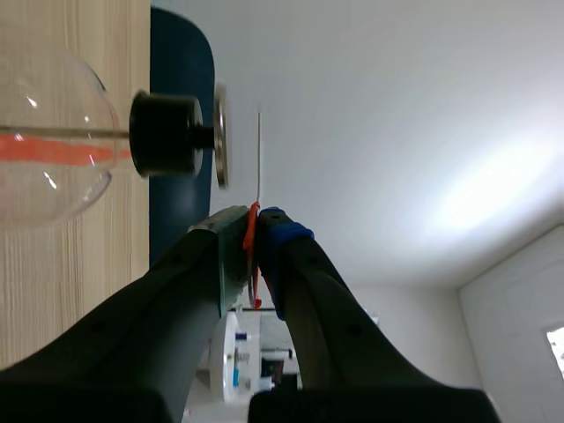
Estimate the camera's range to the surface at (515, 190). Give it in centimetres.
151.9 centimetres

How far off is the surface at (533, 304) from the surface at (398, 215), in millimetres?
983 millimetres

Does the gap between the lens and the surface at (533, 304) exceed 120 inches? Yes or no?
no

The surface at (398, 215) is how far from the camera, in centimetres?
169.8 centimetres

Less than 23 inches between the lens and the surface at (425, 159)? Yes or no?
no

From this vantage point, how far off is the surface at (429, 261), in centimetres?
215.2 centimetres

